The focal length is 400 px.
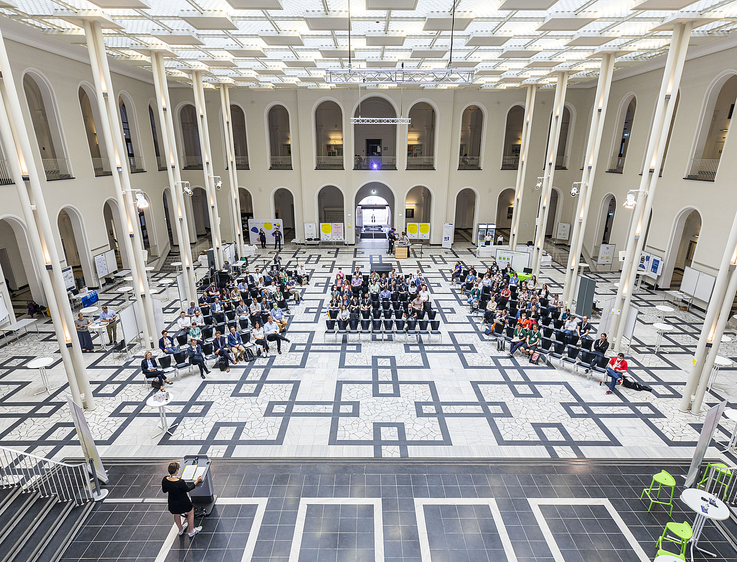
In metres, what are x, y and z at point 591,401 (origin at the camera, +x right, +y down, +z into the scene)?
(5.48, 2.97, 9.73)

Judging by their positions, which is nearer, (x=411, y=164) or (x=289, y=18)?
(x=289, y=18)

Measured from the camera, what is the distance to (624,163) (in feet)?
65.6

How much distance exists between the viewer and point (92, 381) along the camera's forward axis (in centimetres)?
1052

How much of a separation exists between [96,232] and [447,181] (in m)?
18.9

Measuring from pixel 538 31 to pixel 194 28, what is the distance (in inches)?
355

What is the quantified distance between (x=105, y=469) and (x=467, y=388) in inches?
318

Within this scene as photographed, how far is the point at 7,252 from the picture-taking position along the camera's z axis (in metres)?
17.6

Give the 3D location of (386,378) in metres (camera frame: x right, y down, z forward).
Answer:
(0.49, 2.63, 10.61)

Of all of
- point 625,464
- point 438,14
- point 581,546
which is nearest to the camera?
point 581,546

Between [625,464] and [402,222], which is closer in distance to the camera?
[625,464]

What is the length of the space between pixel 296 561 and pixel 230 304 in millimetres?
9519

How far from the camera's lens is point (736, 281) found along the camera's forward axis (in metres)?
8.24

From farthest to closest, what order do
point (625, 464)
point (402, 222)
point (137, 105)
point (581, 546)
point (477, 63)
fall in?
point (402, 222) → point (137, 105) → point (477, 63) → point (625, 464) → point (581, 546)

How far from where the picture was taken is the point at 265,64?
15.1 meters

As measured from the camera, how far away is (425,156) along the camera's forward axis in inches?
1064

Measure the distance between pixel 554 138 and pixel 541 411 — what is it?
1269 cm

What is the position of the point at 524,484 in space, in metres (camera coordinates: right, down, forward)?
(2.88, 3.75, 7.27)

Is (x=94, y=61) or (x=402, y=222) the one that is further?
(x=402, y=222)

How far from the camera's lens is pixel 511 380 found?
10.6 metres

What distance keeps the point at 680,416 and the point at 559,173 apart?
19.3 m

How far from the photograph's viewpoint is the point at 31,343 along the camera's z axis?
1270cm

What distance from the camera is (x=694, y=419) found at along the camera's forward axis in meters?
9.12
